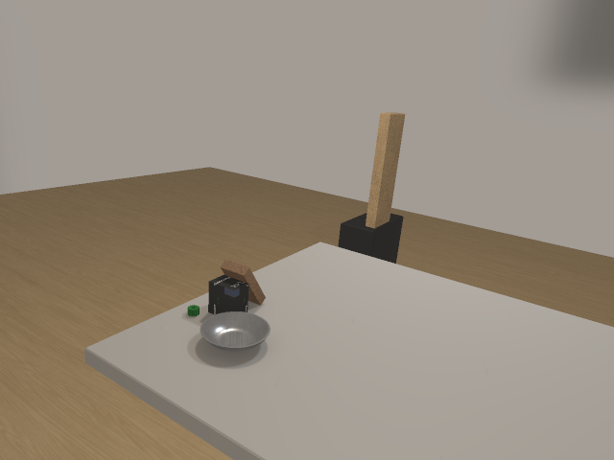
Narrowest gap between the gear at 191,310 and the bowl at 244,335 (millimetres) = 56
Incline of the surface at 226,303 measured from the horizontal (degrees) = 90
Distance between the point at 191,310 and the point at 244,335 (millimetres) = 121
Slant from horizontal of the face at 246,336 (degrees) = 2
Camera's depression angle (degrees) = 18
